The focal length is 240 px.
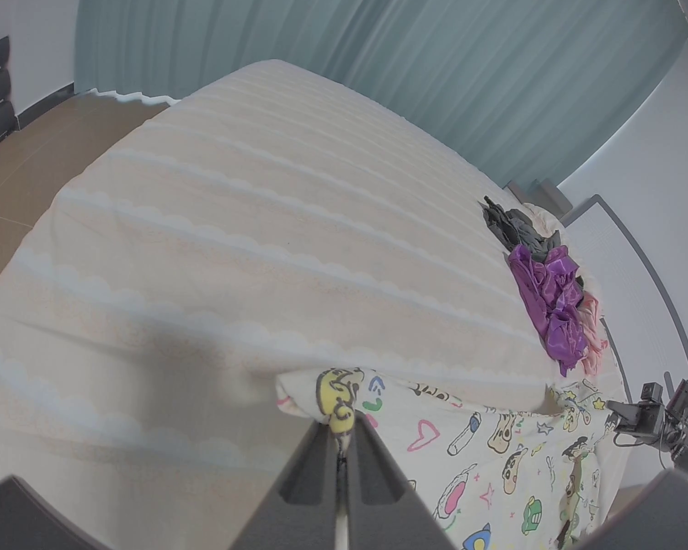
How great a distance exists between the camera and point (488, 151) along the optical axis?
1.269 m

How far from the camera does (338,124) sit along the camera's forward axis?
463 millimetres

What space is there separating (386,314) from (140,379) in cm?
19.6

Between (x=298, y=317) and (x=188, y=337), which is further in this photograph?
(x=298, y=317)

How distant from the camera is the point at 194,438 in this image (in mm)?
101

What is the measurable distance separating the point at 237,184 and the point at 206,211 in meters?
0.052

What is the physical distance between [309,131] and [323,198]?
0.193 meters

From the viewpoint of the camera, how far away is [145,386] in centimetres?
10.3

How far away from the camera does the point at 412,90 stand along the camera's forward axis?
3.334 feet

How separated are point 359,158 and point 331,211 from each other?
0.186 metres

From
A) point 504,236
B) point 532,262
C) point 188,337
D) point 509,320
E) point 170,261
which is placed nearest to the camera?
point 188,337

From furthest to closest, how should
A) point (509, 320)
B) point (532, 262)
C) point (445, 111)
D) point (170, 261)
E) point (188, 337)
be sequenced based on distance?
point (445, 111) → point (532, 262) → point (509, 320) → point (170, 261) → point (188, 337)

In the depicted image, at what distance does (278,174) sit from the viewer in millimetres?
267

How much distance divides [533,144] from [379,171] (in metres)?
1.567

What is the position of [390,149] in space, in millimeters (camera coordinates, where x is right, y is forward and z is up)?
(107, 510, 290)

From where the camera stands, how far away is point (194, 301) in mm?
145

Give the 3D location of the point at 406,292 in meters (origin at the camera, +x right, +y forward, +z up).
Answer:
(0.066, 0.247, -0.018)

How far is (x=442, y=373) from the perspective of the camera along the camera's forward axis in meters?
0.205

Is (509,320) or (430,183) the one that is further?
(430,183)

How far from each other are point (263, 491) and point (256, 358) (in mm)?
82

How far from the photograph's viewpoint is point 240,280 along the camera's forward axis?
171 millimetres

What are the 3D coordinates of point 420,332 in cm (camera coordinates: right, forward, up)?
(7.5, 22.3, -5.6)

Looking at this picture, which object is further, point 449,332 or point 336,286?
point 449,332
